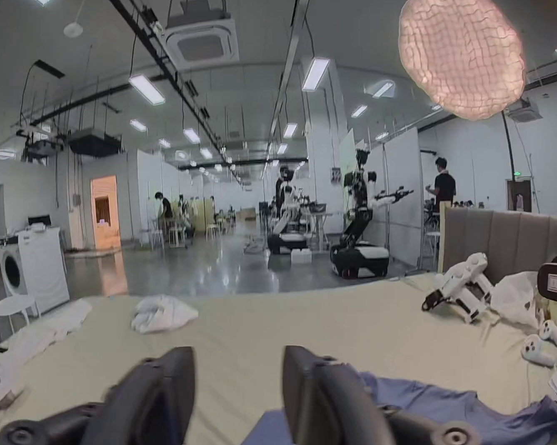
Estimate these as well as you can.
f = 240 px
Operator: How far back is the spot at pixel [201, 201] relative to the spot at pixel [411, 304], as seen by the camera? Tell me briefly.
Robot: By about 5.94 meters.
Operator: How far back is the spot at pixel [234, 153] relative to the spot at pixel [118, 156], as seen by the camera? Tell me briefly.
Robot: By about 1.80 meters.
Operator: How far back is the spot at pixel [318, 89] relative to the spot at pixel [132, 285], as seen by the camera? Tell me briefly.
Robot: By about 3.22 meters.
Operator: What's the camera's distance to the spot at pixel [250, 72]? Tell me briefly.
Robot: Depth: 5.83 meters.
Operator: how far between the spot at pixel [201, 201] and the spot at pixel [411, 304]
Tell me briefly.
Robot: Roughly 6.63 meters in a straight line.
